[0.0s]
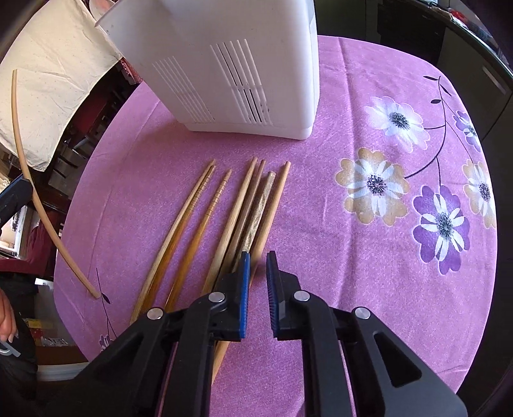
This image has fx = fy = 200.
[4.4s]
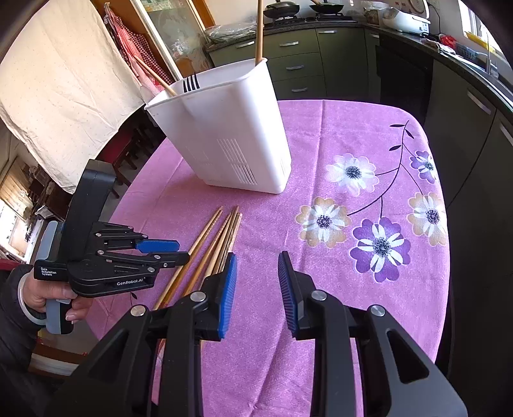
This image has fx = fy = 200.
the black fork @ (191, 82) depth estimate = 7.7 inches.
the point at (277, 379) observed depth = 5.4 inches.
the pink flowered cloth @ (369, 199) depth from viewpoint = 8.2 inches.
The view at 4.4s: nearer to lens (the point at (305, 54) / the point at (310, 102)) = The point at (310, 102).
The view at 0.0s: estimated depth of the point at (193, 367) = 1.7 inches.
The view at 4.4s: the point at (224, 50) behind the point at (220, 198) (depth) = 35.4 inches.
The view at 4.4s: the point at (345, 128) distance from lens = 11.2 inches.
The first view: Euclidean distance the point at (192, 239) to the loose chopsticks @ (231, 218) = 1.5 inches.
